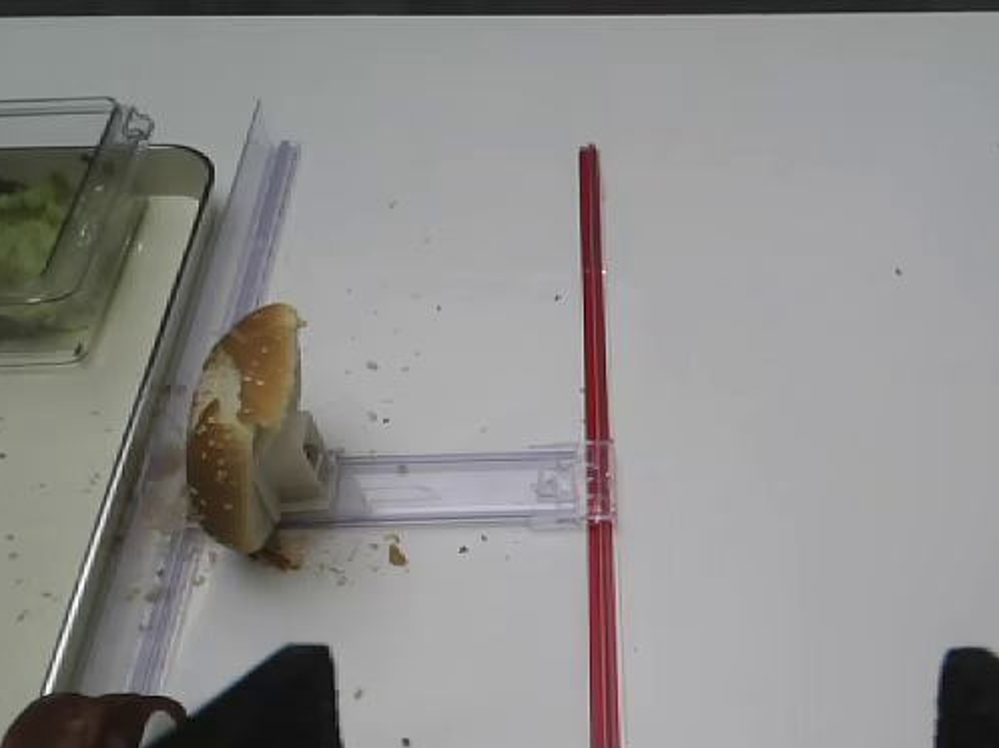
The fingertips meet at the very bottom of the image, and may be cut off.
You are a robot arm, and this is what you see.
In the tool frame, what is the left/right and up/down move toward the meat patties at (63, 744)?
Left 6.3 in / down 4.0 in
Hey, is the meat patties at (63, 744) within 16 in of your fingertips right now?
Yes
